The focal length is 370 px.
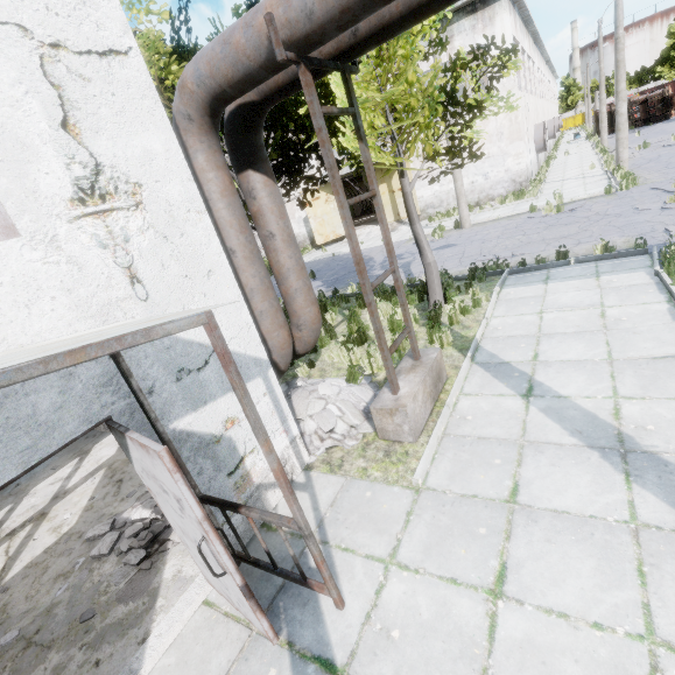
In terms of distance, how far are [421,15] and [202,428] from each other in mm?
5022

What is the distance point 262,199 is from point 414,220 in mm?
4443

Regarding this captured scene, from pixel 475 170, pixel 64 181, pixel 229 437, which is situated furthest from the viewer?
pixel 475 170

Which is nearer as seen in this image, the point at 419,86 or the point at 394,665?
the point at 394,665

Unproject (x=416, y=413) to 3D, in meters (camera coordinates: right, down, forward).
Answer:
(1.12, 1.08, 5.29)

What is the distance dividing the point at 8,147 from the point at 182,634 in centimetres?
460

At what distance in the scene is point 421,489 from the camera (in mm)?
4441

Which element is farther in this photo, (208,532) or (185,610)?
(185,610)

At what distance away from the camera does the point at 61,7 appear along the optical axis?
3.22m

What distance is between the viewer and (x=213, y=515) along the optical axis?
3.96 m

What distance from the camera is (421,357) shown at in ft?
20.4

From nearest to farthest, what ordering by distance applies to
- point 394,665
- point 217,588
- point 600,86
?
point 394,665, point 217,588, point 600,86

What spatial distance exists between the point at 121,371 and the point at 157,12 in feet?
31.8

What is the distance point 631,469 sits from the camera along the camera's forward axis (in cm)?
387

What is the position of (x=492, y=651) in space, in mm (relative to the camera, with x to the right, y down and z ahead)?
(1179, 2391, 2802)

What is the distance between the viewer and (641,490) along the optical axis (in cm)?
363

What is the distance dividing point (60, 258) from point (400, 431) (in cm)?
433

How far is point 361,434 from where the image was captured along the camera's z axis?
5764mm

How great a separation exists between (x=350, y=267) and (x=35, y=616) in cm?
1615

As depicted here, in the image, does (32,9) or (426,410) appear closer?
(32,9)

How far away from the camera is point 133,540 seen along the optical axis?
15.6 ft

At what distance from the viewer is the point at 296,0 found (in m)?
3.52

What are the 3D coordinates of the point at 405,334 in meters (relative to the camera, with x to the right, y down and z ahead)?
(1.04, -0.05, 5.77)
